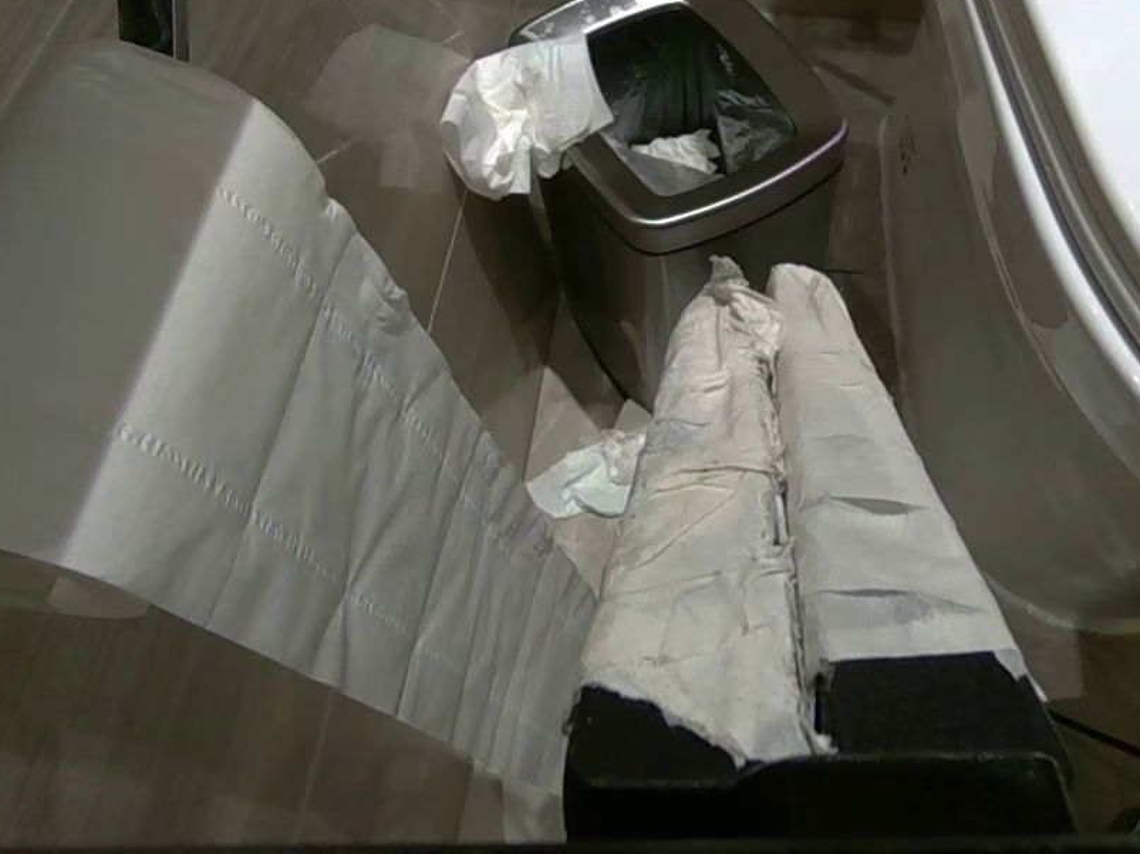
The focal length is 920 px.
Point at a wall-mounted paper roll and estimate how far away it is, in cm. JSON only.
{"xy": [148, 408], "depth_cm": 16.3}
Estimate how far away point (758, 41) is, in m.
0.656
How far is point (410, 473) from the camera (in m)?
0.270
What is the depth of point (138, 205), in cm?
17.1
